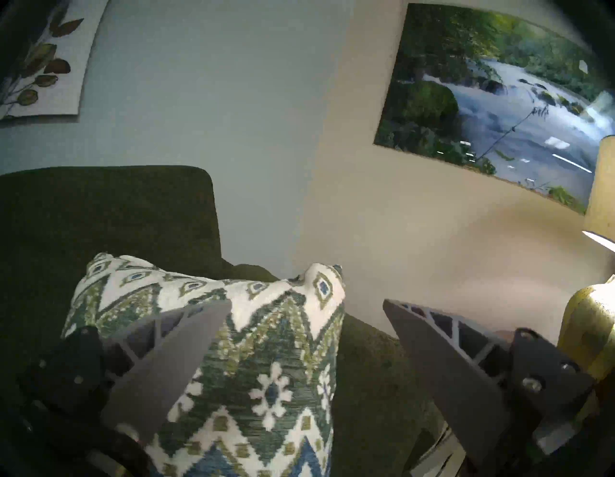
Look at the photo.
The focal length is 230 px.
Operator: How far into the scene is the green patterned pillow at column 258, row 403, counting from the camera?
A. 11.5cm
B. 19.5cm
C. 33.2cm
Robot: B. 19.5cm
